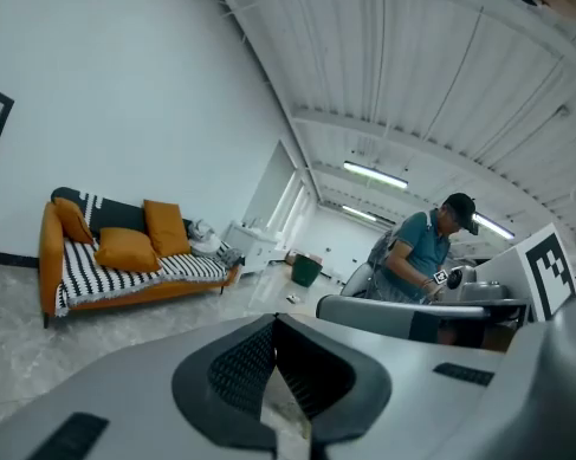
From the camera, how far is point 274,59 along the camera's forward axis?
1.686 m

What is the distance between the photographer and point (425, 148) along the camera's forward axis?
1989 millimetres

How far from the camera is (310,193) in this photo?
5619 millimetres

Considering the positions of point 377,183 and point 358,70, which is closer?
point 358,70

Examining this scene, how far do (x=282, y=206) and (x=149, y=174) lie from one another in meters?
3.373

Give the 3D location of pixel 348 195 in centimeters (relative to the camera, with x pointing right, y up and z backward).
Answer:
(198.8, 111.8, -566.7)

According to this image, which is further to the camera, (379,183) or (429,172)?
(379,183)

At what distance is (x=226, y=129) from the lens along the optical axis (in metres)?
1.842

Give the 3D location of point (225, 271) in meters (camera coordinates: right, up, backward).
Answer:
(-0.644, -0.433, -1.755)

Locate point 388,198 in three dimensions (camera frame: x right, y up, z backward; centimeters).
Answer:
(277.5, 86.2, -454.9)

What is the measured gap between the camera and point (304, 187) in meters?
5.313

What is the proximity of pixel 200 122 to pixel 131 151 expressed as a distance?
746mm

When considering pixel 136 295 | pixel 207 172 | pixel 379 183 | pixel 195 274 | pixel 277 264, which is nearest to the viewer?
pixel 136 295

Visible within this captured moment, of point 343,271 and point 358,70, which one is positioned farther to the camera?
point 343,271

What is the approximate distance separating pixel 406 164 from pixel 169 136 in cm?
354.3

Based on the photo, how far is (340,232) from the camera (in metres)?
5.919

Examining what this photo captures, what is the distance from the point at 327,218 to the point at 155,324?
222.58 inches

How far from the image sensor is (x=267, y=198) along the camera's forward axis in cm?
358.1

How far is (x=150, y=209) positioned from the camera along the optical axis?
4.165 ft

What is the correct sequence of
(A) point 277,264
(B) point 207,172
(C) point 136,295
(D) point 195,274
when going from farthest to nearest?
1. (A) point 277,264
2. (B) point 207,172
3. (D) point 195,274
4. (C) point 136,295

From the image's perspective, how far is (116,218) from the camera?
1.040 m

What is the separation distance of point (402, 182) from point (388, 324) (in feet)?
11.446

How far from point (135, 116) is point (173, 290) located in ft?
4.495
